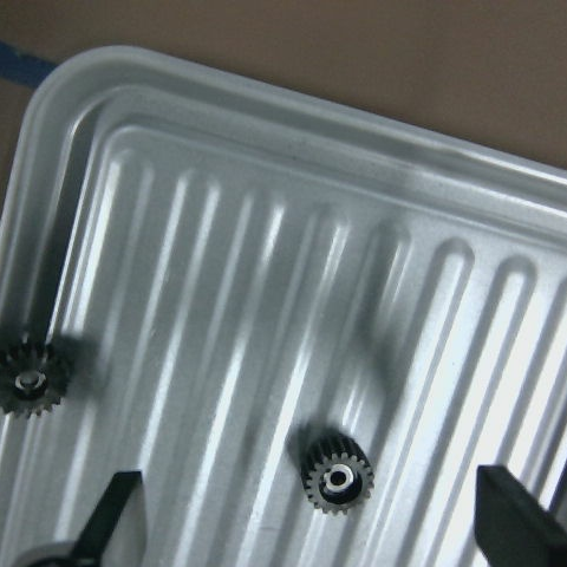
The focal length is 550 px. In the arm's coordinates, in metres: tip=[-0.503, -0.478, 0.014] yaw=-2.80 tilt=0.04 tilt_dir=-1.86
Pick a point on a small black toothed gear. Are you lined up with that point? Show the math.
Small black toothed gear: at (336, 471)
Going straight down, the gripper lands at: (304, 470)
Gap right in the image ≈ 0.010 m
Gap up in the image ≈ -0.001 m
Image right, in the arm's axes = (cos(yaw), sin(yaw)) = (cos(-2.80), sin(-2.80)) = (-0.942, -0.335)
Image up, in the arm's axes = (-sin(yaw), cos(yaw)) = (0.335, -0.942)
Move = gap right × image right + gap up × image up = 0.010 × (-0.942, -0.335) + (-0.001) × (0.335, -0.942) = (-0.010, -0.002) m
New position = tip + move = (-0.503, -0.478) + (-0.010, -0.002) = (-0.513, -0.480) m
Distance to move = √((-0.010)² + (-0.002)²) = 0.010 m
Lined up (within 0.02 m)? 0.010 < 0.02, so yes
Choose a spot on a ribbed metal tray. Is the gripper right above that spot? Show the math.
Ribbed metal tray: at (293, 265)
Going straight down, the gripper lands at: (304, 470)
Gap right in the image ≈ -0.001 m
Gap up in the image ≈ 0.062 m
Image right, in the arm's axes = (cos(yaw), sin(yaw)) = (cos(-2.80), sin(-2.80)) = (-0.942, -0.335)
Image up, in the arm's axes = (-sin(yaw), cos(yaw)) = (0.335, -0.942)
Move = gap right × image right + gap up × image up = -0.001 × (-0.942, -0.335) + 0.062 × (0.335, -0.942) = (0.022, -0.058) m
New position = tip + move = (-0.503, -0.478) + (0.022, -0.058) = (-0.481, -0.536) m
Distance to move = √(0.022² + (-0.058)²) = 0.062 m
Lined up (within 0.02 m)? 0.062 ≥ 0.02, so no
